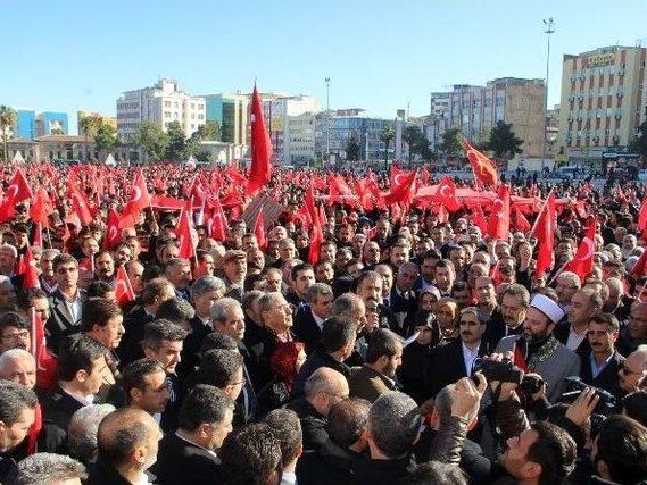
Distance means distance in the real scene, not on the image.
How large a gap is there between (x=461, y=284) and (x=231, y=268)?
2298 mm

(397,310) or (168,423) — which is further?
(397,310)

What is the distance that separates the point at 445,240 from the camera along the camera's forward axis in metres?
11.5

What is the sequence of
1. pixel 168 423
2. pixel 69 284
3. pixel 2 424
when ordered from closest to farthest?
pixel 2 424 → pixel 168 423 → pixel 69 284

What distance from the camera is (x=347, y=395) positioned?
3836 mm

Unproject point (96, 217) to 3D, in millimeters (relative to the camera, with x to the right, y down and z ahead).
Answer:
(-4234, -466, 13650)

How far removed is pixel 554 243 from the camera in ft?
38.4

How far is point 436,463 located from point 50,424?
80.8 inches

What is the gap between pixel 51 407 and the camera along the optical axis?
153 inches

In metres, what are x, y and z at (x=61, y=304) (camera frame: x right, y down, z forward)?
(-2.36, 0.57, 6.62)

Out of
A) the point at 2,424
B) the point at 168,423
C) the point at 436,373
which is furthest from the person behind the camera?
the point at 436,373

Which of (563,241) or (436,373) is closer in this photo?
(436,373)

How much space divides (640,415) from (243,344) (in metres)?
2.71

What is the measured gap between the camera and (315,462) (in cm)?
340

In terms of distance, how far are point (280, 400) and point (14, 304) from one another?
270cm

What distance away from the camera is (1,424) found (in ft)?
10.7

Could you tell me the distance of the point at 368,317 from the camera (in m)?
6.10

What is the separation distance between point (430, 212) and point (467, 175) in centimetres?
3879

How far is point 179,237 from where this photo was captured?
377 inches

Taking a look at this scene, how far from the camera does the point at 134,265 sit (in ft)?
24.7

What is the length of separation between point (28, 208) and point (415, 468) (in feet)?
40.6

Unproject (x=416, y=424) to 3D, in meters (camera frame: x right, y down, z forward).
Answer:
(0.41, 0.79, 3.21)
